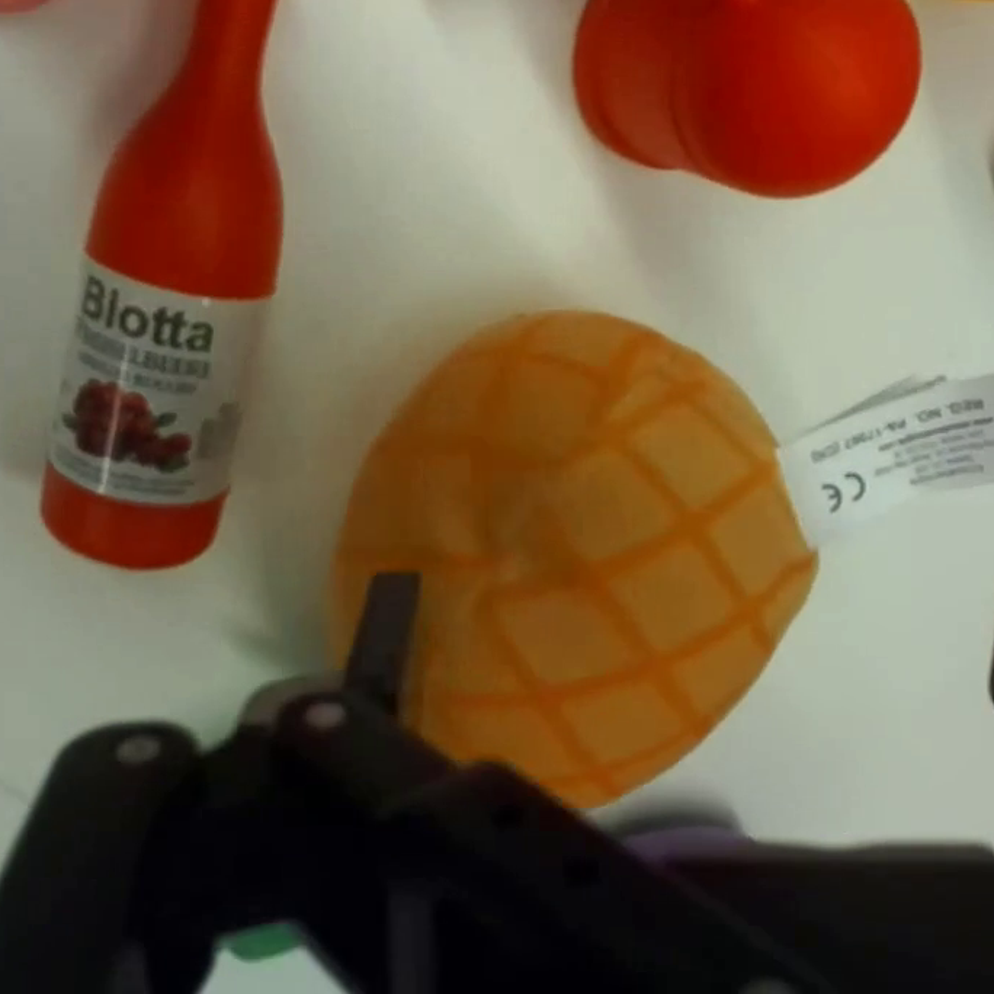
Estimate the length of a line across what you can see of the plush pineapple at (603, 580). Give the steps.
Physical span ≈ 8.2 cm
Endpoints: (396, 410), (743, 695)
Span in pixels = √((743 − 396)² + (695 − 410)²) = 449 px
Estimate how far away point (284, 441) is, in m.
0.226
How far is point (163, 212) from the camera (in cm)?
17.2
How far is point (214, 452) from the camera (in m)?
0.191
